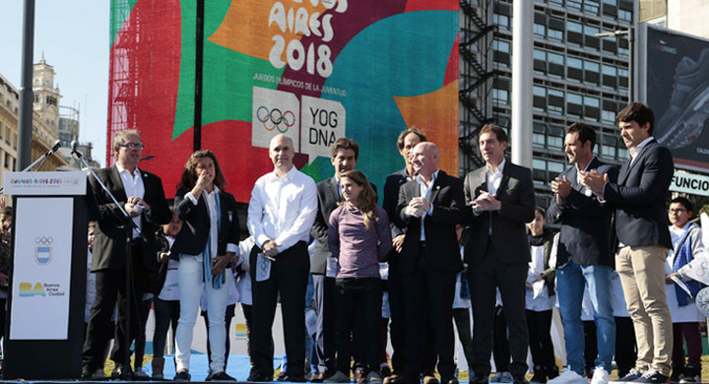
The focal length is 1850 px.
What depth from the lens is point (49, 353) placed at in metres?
12.7

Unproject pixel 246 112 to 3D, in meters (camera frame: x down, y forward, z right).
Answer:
(-2.52, 58.72, -3.43)

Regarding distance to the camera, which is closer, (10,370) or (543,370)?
(10,370)

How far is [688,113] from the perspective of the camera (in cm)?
3512

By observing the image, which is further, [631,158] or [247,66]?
[247,66]

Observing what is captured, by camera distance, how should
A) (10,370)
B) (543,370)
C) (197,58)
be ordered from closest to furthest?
(10,370) < (543,370) < (197,58)

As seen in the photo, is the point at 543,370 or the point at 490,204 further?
the point at 543,370

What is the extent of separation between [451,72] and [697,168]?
95.9 ft

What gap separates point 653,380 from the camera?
1247 cm

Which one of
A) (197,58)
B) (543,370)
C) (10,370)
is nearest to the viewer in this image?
(10,370)

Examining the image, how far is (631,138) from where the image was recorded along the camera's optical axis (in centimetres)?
1335

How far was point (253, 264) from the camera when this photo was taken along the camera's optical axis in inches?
549

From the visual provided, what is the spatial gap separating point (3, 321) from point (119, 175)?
10.8 ft

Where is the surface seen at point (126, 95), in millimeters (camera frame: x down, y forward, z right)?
(-3081, 58719, -7242)

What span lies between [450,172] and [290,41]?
7155 millimetres

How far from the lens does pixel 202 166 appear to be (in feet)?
46.7

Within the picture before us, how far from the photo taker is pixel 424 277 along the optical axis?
1328 centimetres

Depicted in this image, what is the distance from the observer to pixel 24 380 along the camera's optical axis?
1227 cm

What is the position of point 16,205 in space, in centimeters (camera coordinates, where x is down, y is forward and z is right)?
(9, 1315, -241)

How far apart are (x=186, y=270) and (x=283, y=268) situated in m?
0.75

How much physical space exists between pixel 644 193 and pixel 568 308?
146 cm

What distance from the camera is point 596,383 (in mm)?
13047

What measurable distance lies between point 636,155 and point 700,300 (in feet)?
7.18
